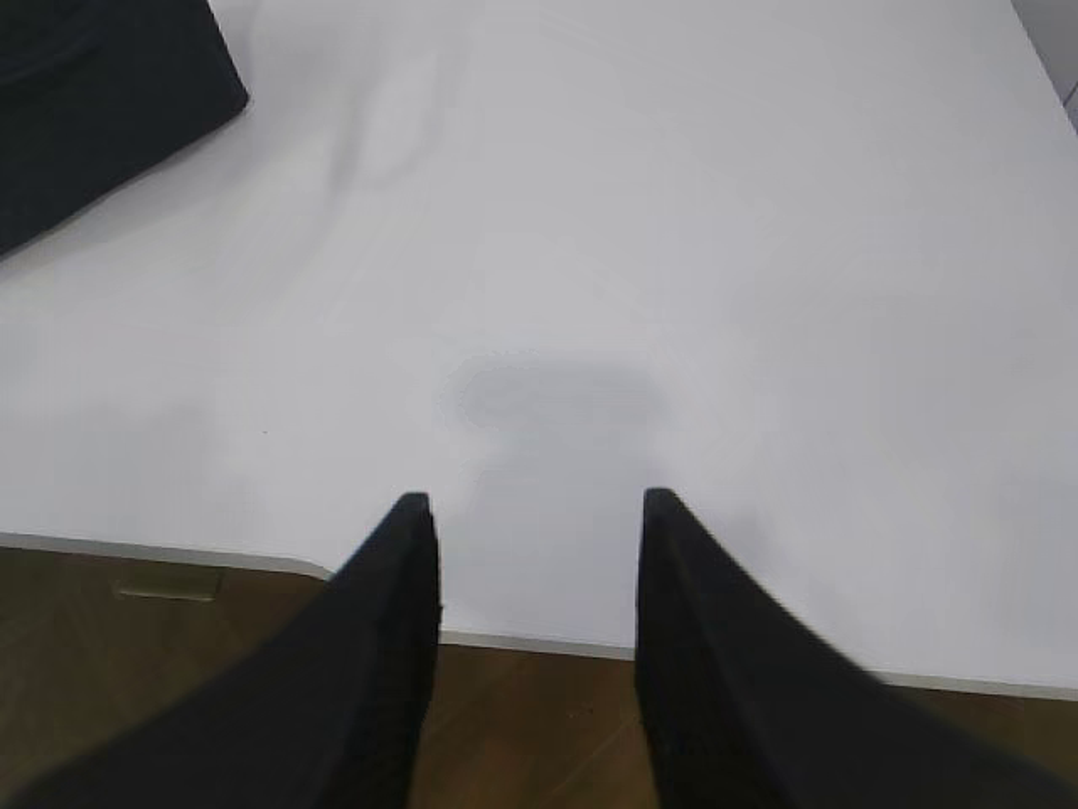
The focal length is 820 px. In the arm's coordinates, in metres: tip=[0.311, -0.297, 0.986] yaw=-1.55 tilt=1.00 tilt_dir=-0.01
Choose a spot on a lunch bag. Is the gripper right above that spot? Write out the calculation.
Lunch bag: at (101, 93)
Where the gripper would land: (489, 771)
Error right in the image ≈ -0.204 m
Error up in the image ≈ 0.308 m
Image right, in the arm's axes = (cos(yaw), sin(yaw)) = (cos(-1.55), sin(-1.55)) = (0.021, -1.000)
Image up, in the arm's axes = (-sin(yaw), cos(yaw)) = (1.000, 0.021)
Move = error right · image right + error up · image up = -0.204 · (0.021, -1.000) + 0.308 · (1.000, 0.021) = (0.304, 0.210) m
New position = tip + move = (0.311, -0.297) + (0.304, 0.210) = (0.615, -0.087) m
Distance to move = √(0.304² + 0.210²) = 0.369 m
Lined up (within 0.02 m)? 0.369 ≥ 0.02, so no
